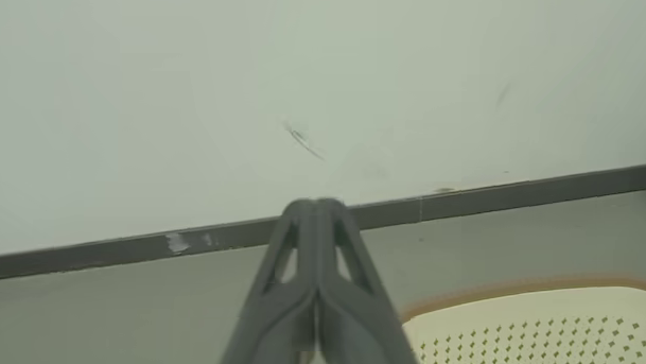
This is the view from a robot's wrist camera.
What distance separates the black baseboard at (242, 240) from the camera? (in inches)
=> 29 inches
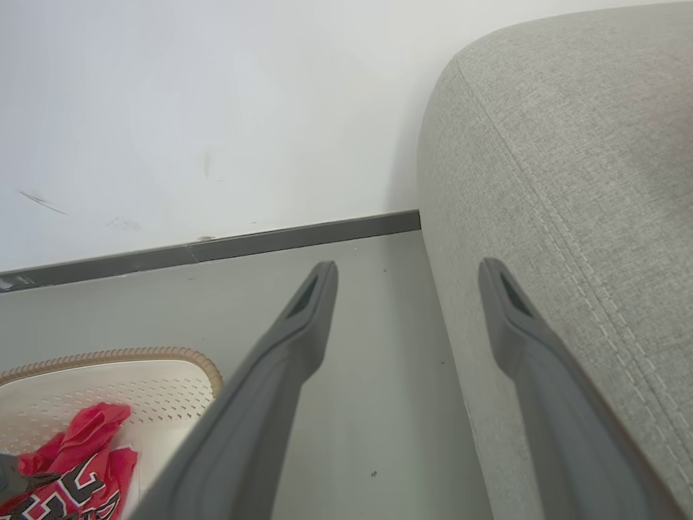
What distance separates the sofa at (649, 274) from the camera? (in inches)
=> 5 inches
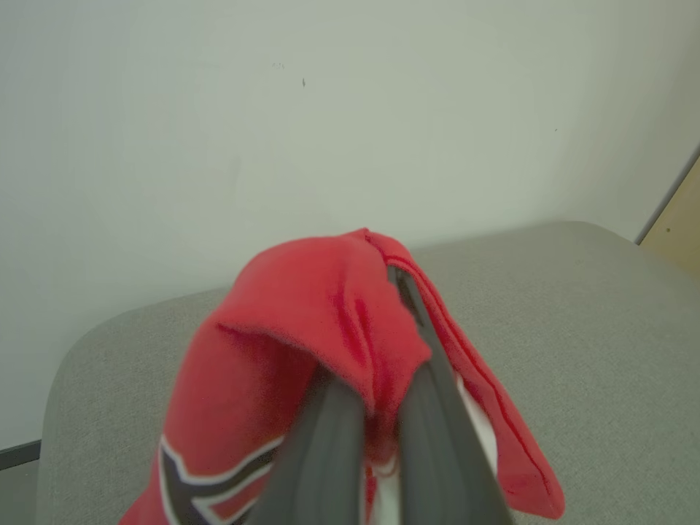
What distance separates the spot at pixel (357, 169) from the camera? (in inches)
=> 18 inches
